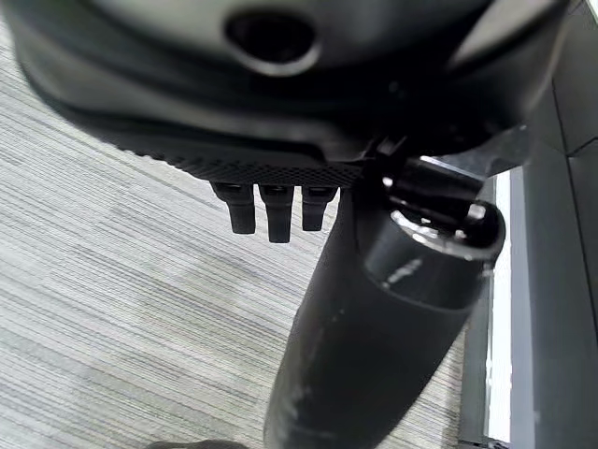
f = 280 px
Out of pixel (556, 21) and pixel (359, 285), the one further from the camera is pixel (359, 285).
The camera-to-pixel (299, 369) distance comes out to 10.4 centimeters.
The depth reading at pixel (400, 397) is 8.9 centimeters.
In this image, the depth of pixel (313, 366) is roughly 9.8 centimeters.
